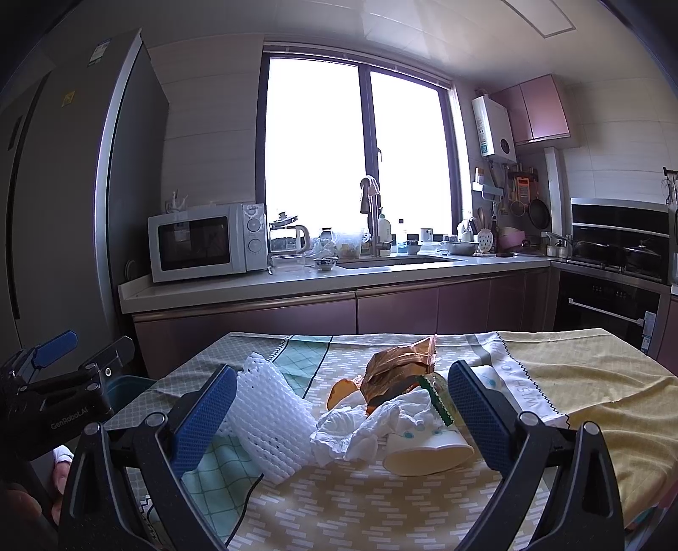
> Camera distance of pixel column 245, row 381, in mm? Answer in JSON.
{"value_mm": 246}
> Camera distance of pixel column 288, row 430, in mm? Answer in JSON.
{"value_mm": 223}
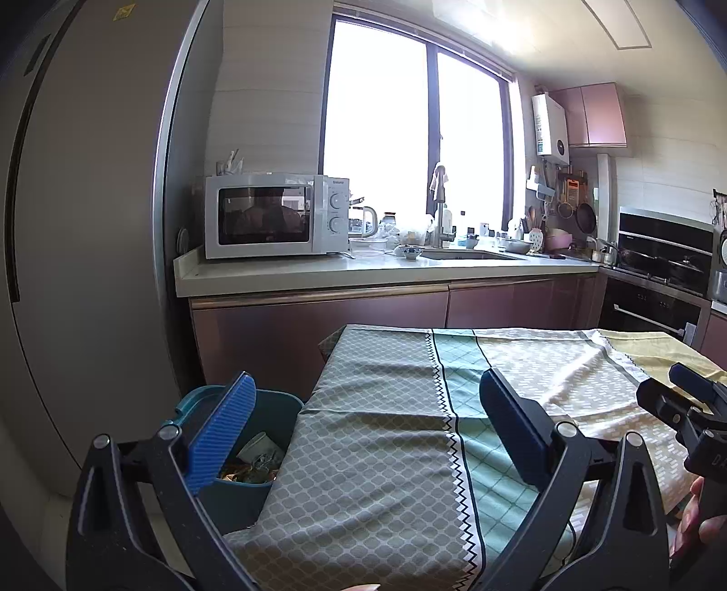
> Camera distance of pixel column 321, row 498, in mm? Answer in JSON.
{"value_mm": 184}
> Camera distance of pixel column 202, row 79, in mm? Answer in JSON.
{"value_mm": 588}
